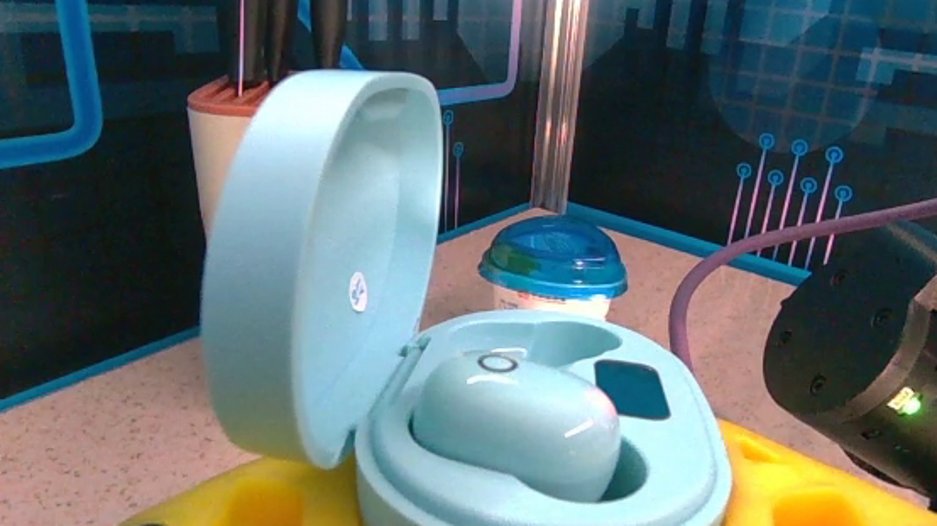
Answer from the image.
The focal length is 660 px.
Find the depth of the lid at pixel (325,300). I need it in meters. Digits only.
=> 0.067
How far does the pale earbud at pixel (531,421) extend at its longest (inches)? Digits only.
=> 0.8
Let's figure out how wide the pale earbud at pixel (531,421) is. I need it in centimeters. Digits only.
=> 1.1
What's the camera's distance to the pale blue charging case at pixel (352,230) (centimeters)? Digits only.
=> 7.6
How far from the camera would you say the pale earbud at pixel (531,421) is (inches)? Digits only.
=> 2.4
